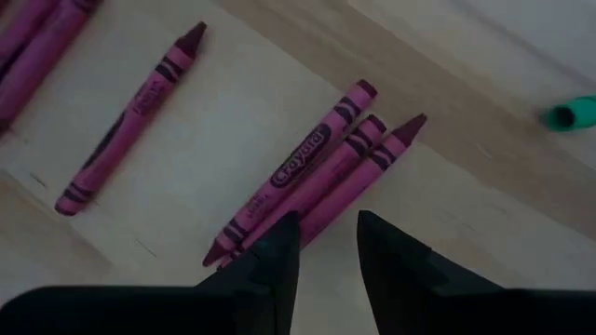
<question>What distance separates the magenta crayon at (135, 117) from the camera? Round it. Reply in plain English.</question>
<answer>It's about 11 cm away.</answer>
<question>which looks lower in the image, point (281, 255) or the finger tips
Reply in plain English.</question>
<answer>In the image, point (281, 255) appears lower than the finger tips.</answer>
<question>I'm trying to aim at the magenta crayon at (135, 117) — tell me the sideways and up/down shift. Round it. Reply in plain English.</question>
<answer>Move the gripper 7 cm to the left and 3 cm up.</answer>
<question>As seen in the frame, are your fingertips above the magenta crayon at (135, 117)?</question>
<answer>No.</answer>
